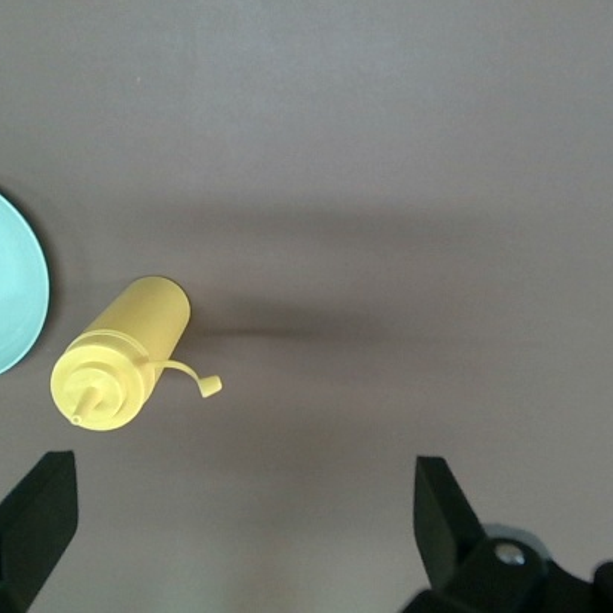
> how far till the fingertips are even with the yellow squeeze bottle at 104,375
19.3 centimeters
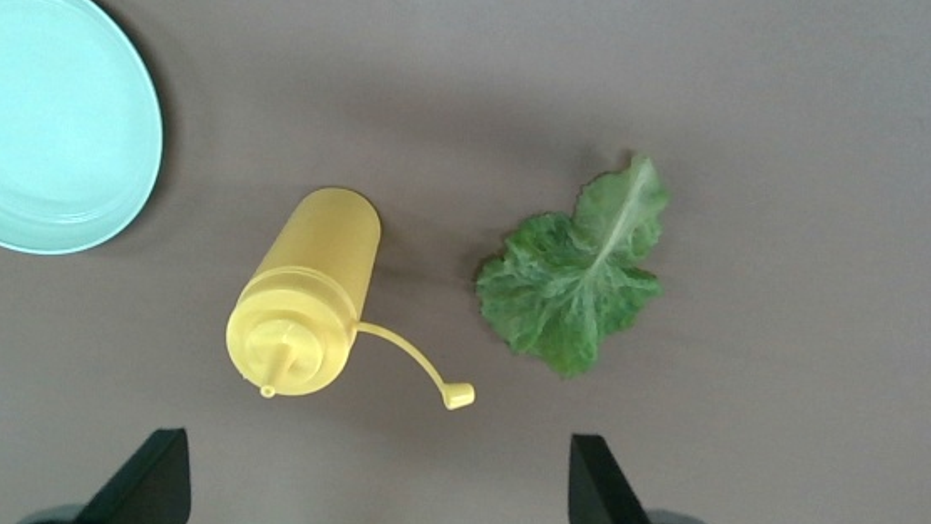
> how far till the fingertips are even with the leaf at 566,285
29.2 centimeters
